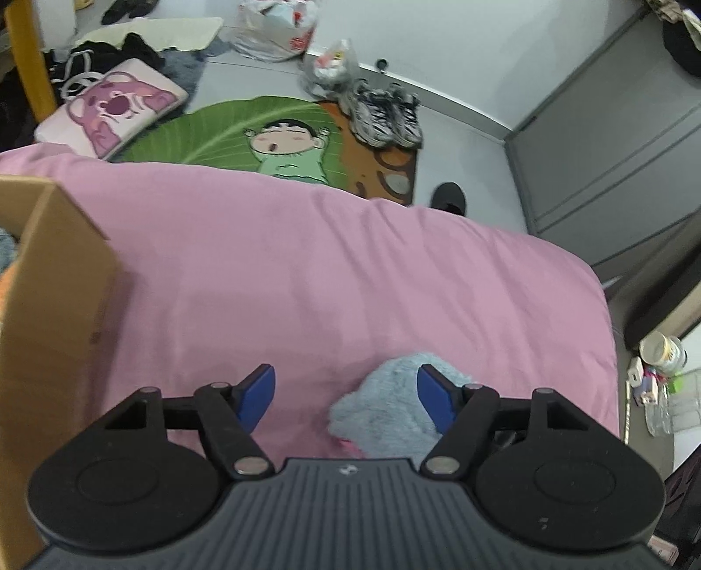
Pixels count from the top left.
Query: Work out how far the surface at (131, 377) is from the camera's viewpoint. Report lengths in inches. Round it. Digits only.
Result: 7
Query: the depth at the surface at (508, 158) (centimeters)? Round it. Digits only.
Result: 117
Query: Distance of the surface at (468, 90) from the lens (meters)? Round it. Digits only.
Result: 1.01
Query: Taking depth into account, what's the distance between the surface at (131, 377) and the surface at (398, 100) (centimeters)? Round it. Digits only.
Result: 100
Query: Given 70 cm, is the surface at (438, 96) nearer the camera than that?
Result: no
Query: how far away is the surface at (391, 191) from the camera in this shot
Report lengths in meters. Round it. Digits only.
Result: 0.88
